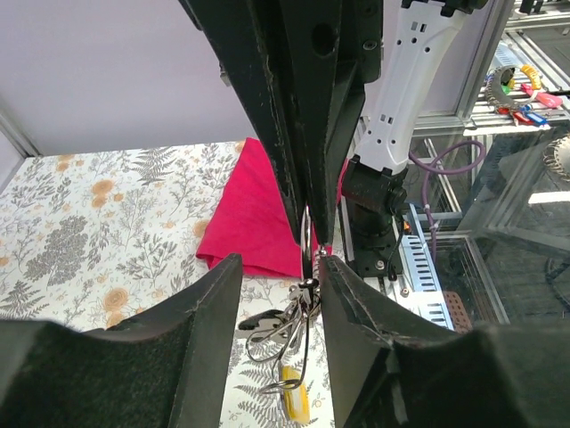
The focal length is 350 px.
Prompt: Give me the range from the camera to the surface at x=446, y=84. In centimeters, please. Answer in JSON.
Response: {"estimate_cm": 73.2}

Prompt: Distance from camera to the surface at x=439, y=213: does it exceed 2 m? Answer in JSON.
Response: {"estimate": false}

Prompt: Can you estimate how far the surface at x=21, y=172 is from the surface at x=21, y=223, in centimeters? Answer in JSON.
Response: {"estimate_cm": 17.1}

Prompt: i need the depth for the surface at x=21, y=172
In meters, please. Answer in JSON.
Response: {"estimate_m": 0.771}

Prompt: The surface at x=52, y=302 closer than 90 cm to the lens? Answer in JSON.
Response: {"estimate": true}

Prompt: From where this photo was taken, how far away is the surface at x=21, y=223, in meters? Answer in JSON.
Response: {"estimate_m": 0.669}

